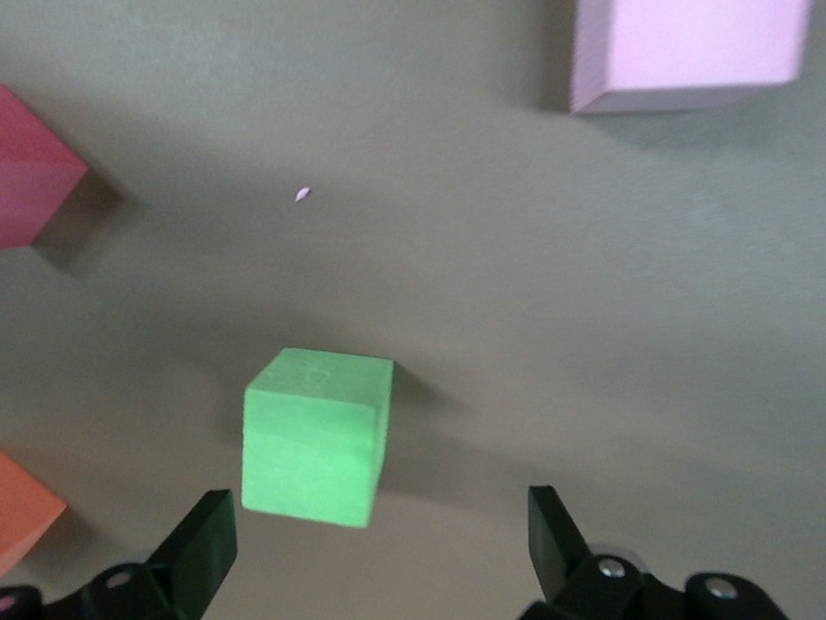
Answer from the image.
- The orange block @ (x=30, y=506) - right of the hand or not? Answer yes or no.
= No
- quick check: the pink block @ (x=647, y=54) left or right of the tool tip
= right
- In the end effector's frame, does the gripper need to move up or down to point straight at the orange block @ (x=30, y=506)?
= down
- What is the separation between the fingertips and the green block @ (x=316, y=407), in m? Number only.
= 0.053
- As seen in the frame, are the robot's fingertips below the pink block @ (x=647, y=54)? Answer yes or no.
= Yes
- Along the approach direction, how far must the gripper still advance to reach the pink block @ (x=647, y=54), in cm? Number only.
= 2.5
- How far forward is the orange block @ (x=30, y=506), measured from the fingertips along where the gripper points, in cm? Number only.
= 12.2
